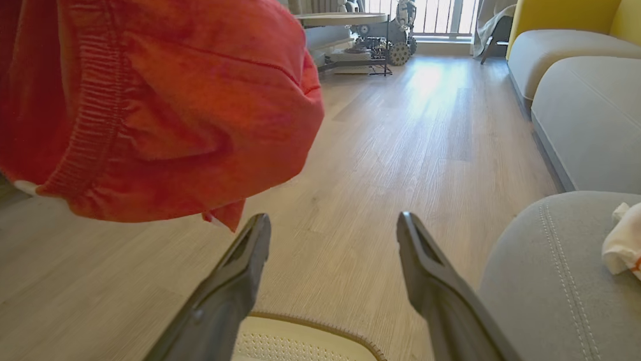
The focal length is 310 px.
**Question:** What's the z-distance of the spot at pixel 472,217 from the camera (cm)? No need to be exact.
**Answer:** 91 centimeters.

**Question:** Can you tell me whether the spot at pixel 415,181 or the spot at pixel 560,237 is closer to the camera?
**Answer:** The spot at pixel 560,237.

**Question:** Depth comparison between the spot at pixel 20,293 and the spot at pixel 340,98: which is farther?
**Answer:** The spot at pixel 340,98.

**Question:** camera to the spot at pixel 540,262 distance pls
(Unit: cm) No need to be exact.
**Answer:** 35 centimeters.

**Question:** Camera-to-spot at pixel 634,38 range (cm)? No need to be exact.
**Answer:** 162 centimeters.

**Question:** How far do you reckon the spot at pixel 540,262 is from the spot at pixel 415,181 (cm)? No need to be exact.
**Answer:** 77 centimeters.

